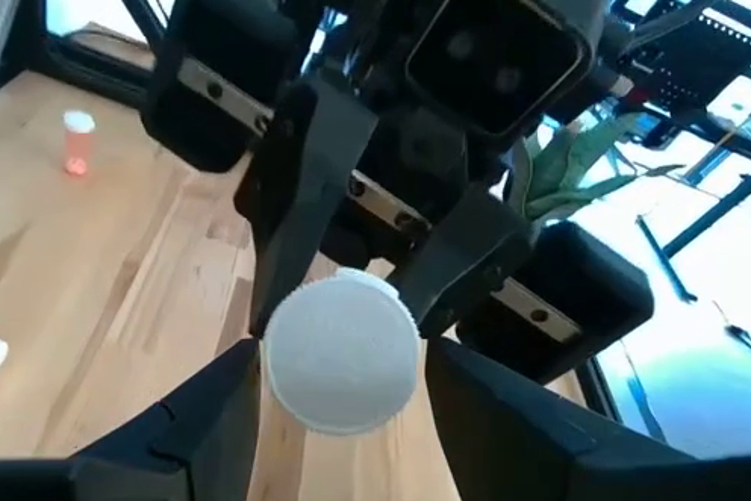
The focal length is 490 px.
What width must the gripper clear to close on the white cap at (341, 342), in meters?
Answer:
0.029 m
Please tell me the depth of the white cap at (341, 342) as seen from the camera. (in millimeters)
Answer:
90 mm
